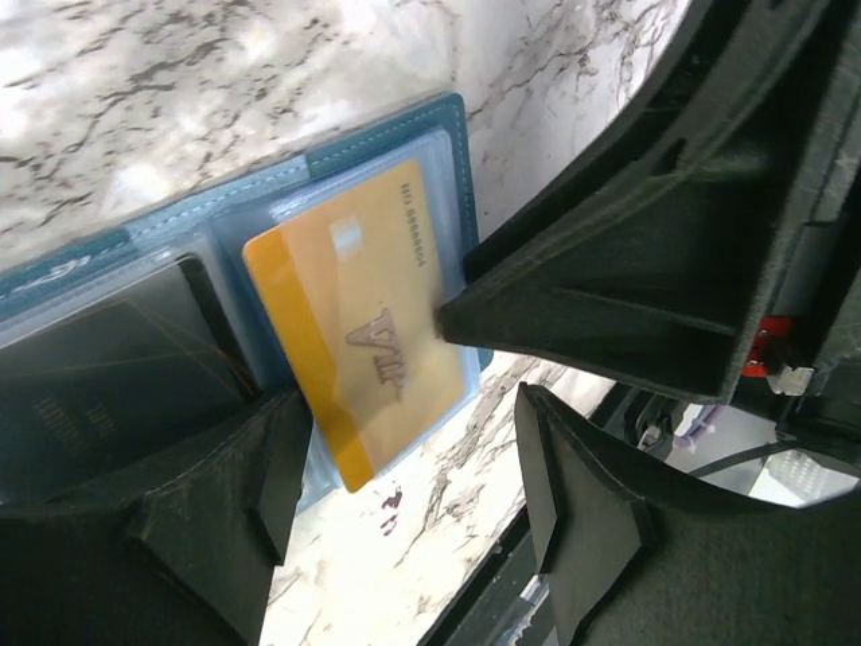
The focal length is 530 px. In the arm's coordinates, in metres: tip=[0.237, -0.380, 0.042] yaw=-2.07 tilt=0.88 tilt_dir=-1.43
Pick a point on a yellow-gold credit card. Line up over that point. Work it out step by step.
Yellow-gold credit card: at (345, 275)
Where the gripper would land: (376, 378)
Gap right in the image: about -0.008 m
Gap up in the image: about 0.034 m
Image right, in the arm's axes = (cos(yaw), sin(yaw)) = (cos(-2.07), sin(-2.07)) = (-0.479, -0.878)
Image up, in the arm's axes = (-sin(yaw), cos(yaw)) = (0.878, -0.479)
Move = gap right * image right + gap up * image up = -0.008 * (-0.479, -0.878) + 0.034 * (0.878, -0.479) = (0.034, -0.009) m
New position = tip + move = (0.237, -0.380) + (0.034, -0.009) = (0.271, -0.389) m
Length of the move = sqrt(0.034^2 + (-0.009)^2) = 0.035 m
Already lined up (within 0.02 m)? 0.035 >= 0.02, so no
